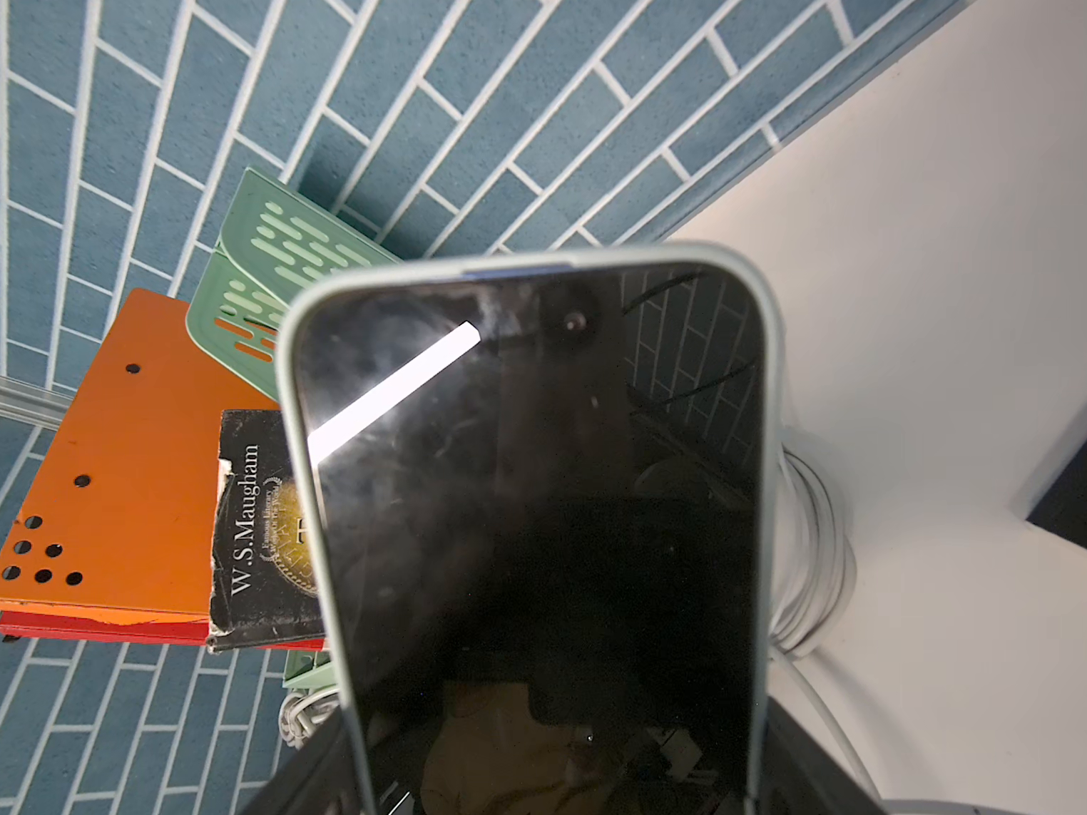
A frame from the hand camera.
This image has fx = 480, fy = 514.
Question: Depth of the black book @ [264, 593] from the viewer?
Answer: 319mm

